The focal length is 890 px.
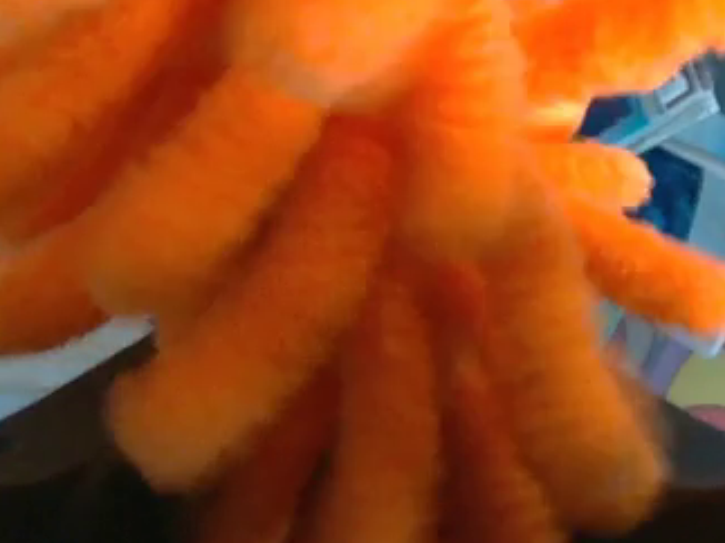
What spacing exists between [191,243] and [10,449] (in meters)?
0.023

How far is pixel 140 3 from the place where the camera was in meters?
0.069

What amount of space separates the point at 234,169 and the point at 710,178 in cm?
67.0

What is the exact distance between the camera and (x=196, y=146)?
0.070 m

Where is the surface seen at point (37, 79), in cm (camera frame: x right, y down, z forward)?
(-2.7, -1.6, 7.3)

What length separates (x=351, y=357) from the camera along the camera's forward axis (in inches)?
2.90

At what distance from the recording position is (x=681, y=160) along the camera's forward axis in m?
0.693

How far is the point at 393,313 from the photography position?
0.073 m

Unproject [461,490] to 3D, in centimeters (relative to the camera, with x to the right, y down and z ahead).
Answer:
(0.8, 1.8, 7.5)

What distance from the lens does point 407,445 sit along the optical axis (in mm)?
73

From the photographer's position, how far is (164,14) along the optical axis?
69mm

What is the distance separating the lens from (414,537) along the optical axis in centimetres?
7.4

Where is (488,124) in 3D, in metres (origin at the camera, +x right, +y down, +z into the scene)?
(0.010, -0.011, 0.068)

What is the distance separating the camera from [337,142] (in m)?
0.071
